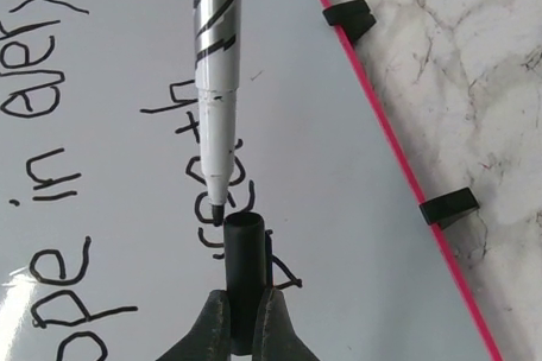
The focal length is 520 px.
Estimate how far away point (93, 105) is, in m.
0.315
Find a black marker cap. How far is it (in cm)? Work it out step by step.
Position in the image: (244, 258)
Endpoints: (225, 284), (268, 281)
Span in pixels = sqrt((268 - 225)**2 + (284 - 281)**2) = 43 px
True span ~ 1.1 cm
Depth = focal length * true span / span in pixels = 520 * 1.1 / 43 = 13.3 cm
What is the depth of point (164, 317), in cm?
26.8
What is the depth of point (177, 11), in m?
0.350
